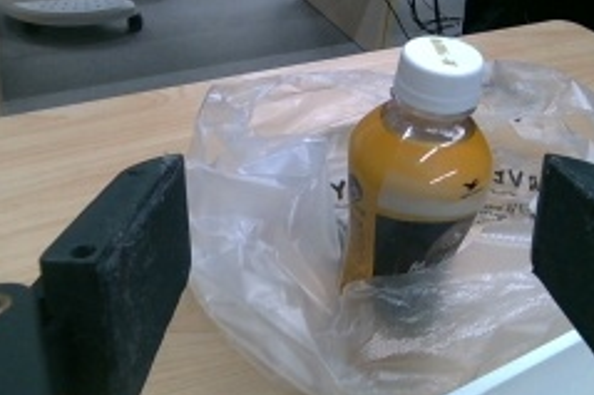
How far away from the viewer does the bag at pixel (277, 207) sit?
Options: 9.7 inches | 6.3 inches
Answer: 9.7 inches
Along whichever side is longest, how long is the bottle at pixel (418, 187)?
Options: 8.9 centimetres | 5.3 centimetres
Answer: 8.9 centimetres
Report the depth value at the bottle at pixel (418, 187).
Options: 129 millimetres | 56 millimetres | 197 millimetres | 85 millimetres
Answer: 197 millimetres
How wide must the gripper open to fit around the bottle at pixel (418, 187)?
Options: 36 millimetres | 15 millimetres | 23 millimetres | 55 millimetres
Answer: 55 millimetres
